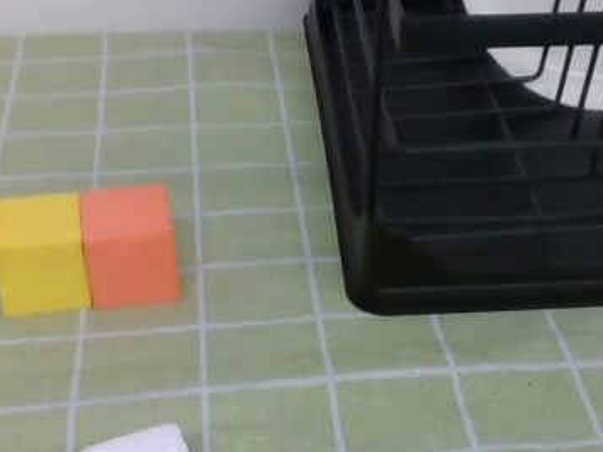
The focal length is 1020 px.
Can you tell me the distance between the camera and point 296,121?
59.8 cm

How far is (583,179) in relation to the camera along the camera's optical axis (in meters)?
0.493

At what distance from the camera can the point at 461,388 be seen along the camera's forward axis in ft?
1.362

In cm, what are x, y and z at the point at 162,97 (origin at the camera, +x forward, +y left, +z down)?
(62.0, 8.2, -7.5)

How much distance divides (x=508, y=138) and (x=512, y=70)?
0.054 m

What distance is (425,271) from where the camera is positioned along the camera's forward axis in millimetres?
442

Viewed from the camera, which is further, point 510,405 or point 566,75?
point 566,75

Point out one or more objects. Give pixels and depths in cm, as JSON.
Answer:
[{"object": "rack", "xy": [585, 272], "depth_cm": 44.5}]

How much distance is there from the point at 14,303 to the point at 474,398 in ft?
0.663

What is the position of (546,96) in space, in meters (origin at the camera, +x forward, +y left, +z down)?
(0.560, -0.133, -0.071)

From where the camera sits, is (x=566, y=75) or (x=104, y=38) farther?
(x=104, y=38)

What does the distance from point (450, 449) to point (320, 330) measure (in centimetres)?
8.7

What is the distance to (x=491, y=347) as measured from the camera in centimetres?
43.5

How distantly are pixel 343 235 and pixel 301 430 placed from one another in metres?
0.119

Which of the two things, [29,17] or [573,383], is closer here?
[573,383]

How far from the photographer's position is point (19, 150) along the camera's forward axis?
0.573 metres

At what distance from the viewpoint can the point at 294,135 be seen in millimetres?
585

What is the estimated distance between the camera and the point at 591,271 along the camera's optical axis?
1.460 feet
